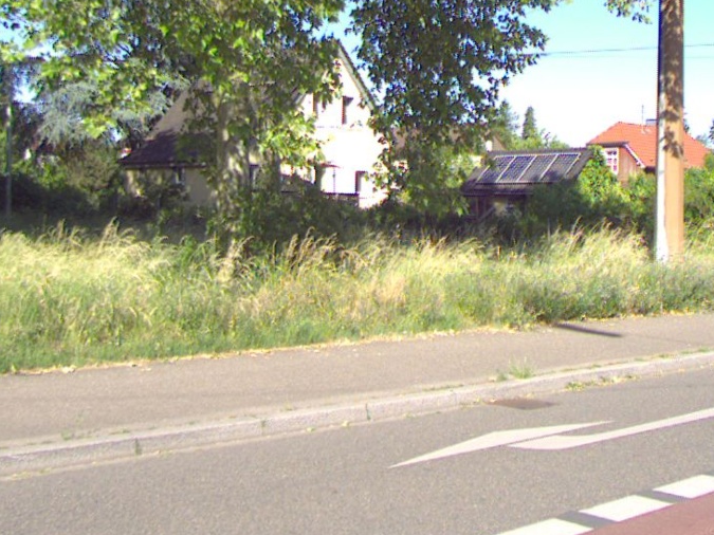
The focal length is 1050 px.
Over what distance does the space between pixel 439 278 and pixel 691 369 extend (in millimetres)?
4081

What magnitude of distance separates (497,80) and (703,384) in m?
7.03

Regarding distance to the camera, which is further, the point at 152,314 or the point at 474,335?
the point at 474,335

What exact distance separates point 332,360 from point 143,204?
32.0 meters

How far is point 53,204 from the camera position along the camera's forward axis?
4541cm

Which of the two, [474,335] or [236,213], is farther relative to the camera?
[236,213]

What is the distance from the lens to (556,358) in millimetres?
10363

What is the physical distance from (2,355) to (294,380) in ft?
7.95

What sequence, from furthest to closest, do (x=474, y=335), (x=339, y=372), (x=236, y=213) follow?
1. (x=236, y=213)
2. (x=474, y=335)
3. (x=339, y=372)

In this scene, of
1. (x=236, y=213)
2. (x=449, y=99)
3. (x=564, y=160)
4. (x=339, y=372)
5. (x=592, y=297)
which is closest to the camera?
(x=339, y=372)

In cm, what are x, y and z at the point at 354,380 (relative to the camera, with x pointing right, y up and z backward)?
(-2, -91, -889)

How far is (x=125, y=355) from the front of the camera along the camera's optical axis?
9453 millimetres

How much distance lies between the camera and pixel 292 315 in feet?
36.3

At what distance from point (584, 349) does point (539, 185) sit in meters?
24.2

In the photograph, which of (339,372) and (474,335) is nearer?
(339,372)

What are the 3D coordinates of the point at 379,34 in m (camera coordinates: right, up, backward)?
(0.42, 4.29, -19.88)

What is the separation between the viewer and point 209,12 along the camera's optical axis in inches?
411

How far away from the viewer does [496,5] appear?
15993 mm

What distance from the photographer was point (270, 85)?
11.8m

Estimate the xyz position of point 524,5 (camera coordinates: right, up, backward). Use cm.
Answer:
(245, 371, -1527)

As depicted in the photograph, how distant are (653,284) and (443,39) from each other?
5.17 meters

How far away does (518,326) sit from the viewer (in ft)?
41.5

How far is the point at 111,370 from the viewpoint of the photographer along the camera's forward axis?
893 cm
